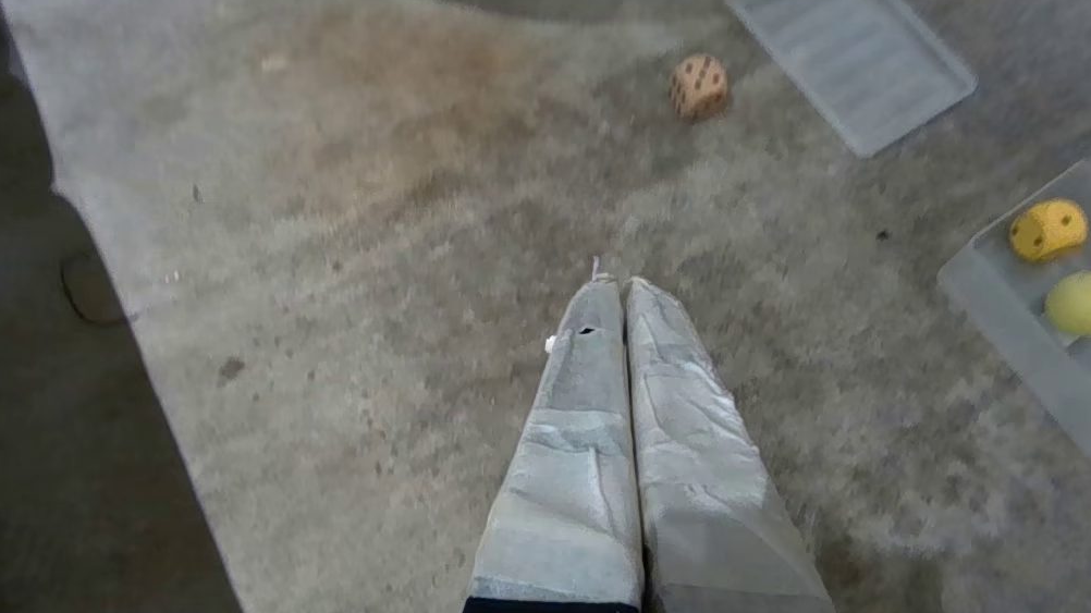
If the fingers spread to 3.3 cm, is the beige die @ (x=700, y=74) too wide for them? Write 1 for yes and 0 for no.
1

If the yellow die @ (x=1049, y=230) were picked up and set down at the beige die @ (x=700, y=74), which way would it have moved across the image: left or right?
left

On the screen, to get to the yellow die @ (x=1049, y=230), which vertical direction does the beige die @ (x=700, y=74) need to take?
down

